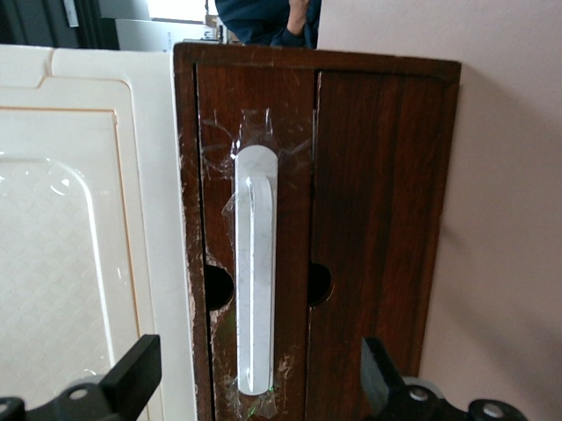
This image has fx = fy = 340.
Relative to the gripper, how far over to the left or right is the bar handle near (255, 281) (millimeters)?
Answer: Left: 7 millimeters
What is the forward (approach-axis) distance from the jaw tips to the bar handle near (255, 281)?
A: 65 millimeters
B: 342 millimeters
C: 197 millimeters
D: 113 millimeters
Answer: A
